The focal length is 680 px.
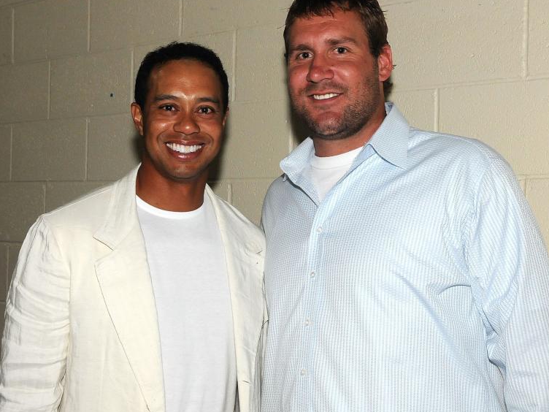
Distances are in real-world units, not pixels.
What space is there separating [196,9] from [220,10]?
0.36ft

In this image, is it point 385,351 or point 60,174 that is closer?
point 385,351

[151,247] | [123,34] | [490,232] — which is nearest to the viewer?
[490,232]

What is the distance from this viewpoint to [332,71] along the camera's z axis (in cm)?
180

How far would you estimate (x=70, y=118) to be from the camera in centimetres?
299

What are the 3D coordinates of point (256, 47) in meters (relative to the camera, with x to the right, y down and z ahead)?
(-0.06, -0.58, 2.48)

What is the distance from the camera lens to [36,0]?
3.12m

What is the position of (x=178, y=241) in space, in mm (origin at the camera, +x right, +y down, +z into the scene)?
(-264, 97, 1885)

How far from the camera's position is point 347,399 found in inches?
62.1

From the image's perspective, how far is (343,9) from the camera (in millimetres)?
1839

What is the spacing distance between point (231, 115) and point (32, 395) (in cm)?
127

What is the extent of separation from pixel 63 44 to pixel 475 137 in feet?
6.24

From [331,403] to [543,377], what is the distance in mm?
473

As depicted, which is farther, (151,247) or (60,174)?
(60,174)

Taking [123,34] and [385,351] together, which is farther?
[123,34]

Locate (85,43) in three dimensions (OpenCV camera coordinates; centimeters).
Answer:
(-81, -70, 295)

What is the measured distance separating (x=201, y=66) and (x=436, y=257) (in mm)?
851

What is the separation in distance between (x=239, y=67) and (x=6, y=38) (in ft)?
4.42

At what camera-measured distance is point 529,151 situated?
190cm

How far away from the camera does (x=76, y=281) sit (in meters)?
1.70

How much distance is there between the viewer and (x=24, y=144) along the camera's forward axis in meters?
3.15

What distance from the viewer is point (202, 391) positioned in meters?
1.76

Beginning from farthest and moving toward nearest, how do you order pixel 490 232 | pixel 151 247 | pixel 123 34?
pixel 123 34
pixel 151 247
pixel 490 232
